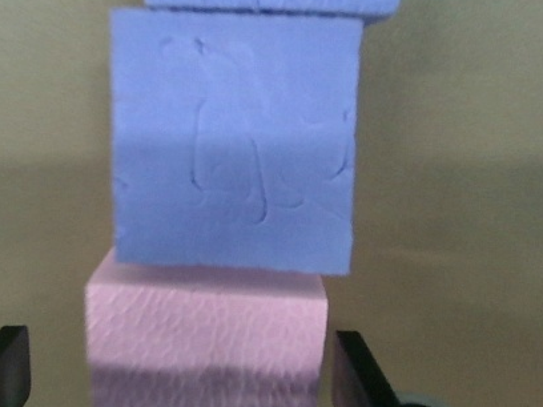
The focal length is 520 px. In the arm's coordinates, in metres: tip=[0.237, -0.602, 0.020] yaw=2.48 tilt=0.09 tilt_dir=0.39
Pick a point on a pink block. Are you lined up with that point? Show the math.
Pink block: pixel (205, 374)
Going straight down, the gripper lands at: (182, 356)
Gap right in the image ≈ 0.010 m
Gap up in the image ≈ 0.010 m (measured parallel to the ground, though from here the point appears below the landing spot)
Image right, in the arm's axes = (cos(yaw), sin(yaw)) = (cos(2.48), sin(2.48)) = (-0.789, 0.614)
Image up, in the arm's axes = (-sin(yaw), cos(yaw)) = (-0.614, -0.789)
Move = gap right × image right + gap up × image up = 0.010 × (-0.789, 0.614) + 0.010 × (-0.614, -0.789) = (-0.014, -0.002) m
New position = tip + move = (0.237, -0.602) + (-0.014, -0.002) = (0.223, -0.604) m
Distance to move = √((-0.014)² + (-0.002)²) = 0.014 m
Lined up (within 0.02 m)? 0.014 < 0.02, so yes
